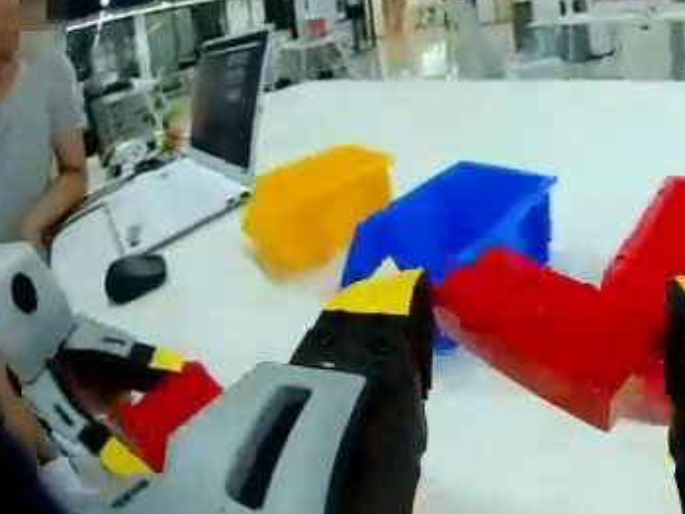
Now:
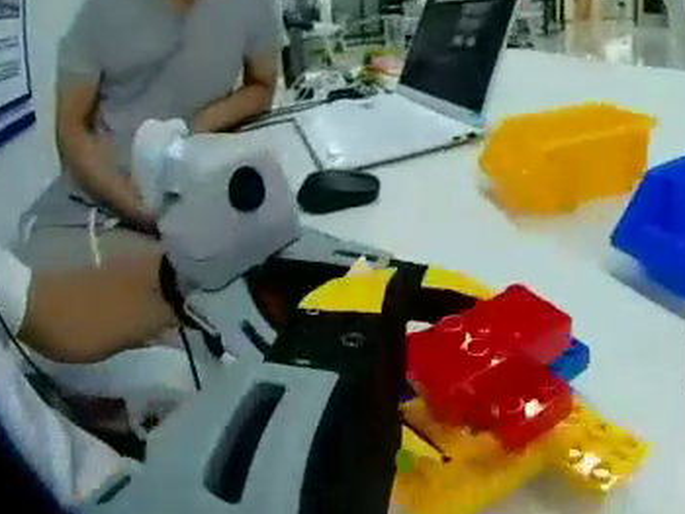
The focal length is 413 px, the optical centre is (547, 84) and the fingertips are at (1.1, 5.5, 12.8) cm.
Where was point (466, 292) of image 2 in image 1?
[175, 369]
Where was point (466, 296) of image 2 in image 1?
[174, 372]
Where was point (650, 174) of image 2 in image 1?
[368, 221]
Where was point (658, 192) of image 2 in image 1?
[378, 237]
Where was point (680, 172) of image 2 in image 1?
[402, 213]
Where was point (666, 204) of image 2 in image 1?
[388, 247]
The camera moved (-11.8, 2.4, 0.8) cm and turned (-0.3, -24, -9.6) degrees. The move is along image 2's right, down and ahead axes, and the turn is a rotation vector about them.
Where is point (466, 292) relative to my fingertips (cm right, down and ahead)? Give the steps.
Same point in image 1: (175, 369)
Lens distortion: too large to triangulate
Estimated depth ≈ 17.6 cm
Right of the camera ≈ -3.8 cm
Down from the camera ≈ 9.9 cm
From the fingertips = (right, down, depth) - fingertips = (-3.8, 9.9, 17.6) - (1.1, 5.5, 12.8) = (-4.9, 4.4, 4.8) cm
Between the fingers? no
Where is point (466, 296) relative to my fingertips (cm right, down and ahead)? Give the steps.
Same point in image 1: (174, 372)
Lens distortion: too large to triangulate
Estimated depth ≈ 17.5 cm
Right of the camera ≈ -3.8 cm
Down from the camera ≈ 10.0 cm
From the fingertips = (right, down, depth) - fingertips = (-3.8, 10.0, 17.5) - (1.1, 5.5, 12.8) = (-4.9, 4.5, 4.7) cm
Between the fingers? no
